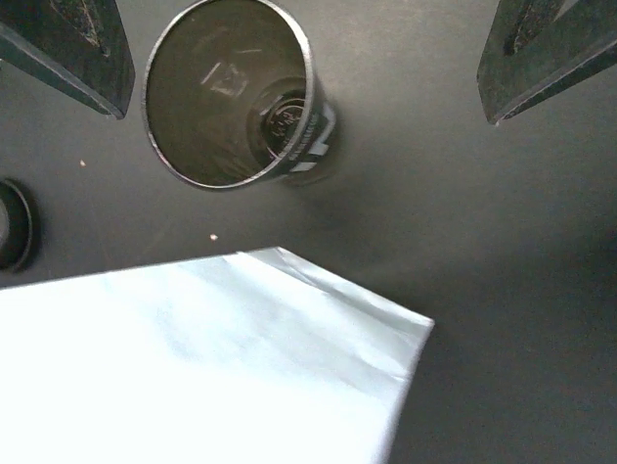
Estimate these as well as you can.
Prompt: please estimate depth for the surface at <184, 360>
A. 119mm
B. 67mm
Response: A

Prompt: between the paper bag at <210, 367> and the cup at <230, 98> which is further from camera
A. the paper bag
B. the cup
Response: B

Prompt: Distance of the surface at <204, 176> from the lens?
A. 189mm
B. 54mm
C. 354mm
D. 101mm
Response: A

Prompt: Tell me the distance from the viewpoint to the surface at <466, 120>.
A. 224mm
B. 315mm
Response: A

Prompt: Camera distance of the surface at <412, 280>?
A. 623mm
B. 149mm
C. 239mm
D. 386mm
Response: C

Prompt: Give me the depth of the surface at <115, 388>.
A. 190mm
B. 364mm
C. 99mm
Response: C

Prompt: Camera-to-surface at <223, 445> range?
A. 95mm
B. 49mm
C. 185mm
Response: A

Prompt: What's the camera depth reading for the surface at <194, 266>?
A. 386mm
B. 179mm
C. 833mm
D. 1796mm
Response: B

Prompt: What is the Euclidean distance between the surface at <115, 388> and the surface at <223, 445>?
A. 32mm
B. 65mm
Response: A

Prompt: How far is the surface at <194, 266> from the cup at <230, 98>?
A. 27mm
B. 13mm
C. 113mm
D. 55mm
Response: C

